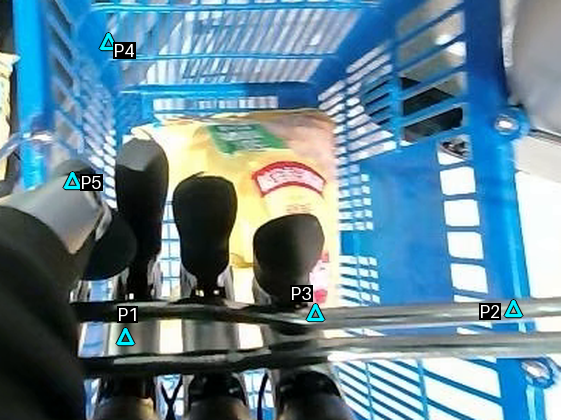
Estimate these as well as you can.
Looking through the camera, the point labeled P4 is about 0.325 m away.
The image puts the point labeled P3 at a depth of 0.119 m.
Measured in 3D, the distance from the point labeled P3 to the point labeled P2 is 0.060 m.
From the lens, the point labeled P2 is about 0.141 m away.
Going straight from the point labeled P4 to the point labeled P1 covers 0.292 m.
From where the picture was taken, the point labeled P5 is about 0.098 m away.
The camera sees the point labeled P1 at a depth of 0.105 m.
